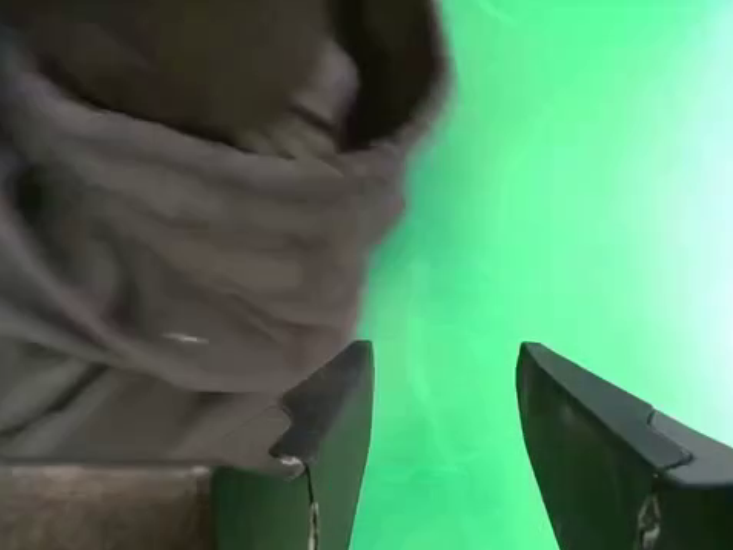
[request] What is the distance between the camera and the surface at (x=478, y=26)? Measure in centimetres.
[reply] 23 cm
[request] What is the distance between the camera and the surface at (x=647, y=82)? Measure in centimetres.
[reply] 23 cm
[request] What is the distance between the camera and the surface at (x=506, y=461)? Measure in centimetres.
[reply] 17 cm
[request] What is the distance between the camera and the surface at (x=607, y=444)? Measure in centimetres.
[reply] 6 cm
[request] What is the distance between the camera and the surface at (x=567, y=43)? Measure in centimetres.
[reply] 23 cm
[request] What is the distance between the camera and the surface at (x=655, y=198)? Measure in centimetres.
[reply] 21 cm
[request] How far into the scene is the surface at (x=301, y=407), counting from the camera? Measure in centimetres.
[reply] 7 cm
